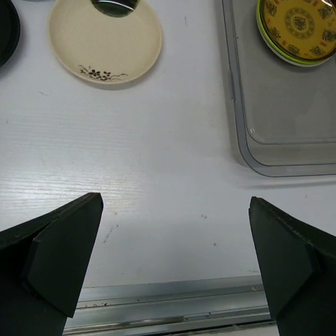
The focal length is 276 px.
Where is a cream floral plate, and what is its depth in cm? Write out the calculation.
Position in the image: (105, 42)
Edges: (50, 42), (162, 42)
Apparent size = 162 - 50 = 112 px
True size ~ 14.7 cm
Distance = focal length * true size / apparent size = 276 * 14.7 / 112 = 36.2 cm
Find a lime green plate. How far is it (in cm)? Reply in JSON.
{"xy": [276, 50], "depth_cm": 41.6}
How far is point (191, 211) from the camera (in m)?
0.373
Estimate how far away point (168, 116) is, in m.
0.385
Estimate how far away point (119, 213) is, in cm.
35.3
